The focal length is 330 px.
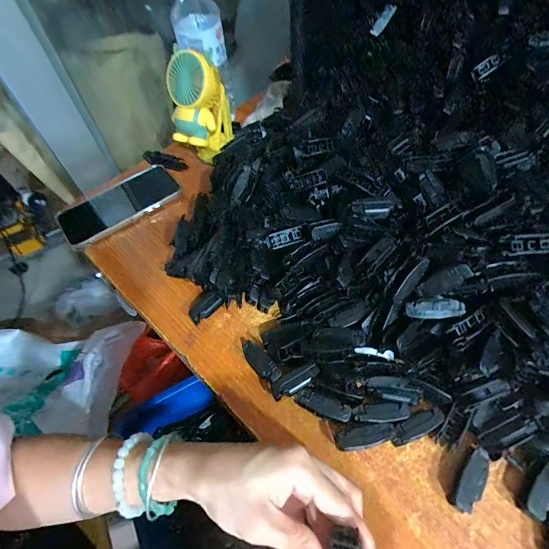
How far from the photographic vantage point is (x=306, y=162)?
382 millimetres

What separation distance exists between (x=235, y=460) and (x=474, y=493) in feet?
0.61

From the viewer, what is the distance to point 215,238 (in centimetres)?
38.2

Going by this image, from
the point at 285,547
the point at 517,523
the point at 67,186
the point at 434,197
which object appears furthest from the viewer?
the point at 67,186

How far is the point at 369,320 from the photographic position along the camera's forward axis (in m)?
0.31

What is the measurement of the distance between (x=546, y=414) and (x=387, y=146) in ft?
1.01

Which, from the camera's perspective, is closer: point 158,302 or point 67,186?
point 158,302

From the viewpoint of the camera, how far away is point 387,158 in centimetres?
38.3

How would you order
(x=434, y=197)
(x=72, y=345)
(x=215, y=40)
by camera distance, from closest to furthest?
(x=434, y=197) < (x=215, y=40) < (x=72, y=345)

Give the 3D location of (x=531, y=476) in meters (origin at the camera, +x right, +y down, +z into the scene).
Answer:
(0.202, 0.159, 0.259)

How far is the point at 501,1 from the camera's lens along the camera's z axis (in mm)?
438

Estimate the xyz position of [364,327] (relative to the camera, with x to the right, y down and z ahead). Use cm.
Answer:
(8.5, 5.1, 31.2)

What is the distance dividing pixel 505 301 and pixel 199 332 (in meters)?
0.29

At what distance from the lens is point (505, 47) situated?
42.9cm

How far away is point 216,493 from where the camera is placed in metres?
0.21

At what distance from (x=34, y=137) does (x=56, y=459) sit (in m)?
0.52

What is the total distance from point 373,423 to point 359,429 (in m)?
0.01

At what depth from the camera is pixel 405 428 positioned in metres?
0.28

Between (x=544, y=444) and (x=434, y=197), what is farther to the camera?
(x=434, y=197)

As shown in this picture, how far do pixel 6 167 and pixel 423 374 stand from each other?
5.686 ft

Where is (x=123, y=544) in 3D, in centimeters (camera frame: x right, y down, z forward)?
(-32.2, 57.6, 69.9)

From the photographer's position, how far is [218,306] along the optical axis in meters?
0.37

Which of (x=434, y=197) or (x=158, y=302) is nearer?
(x=434, y=197)
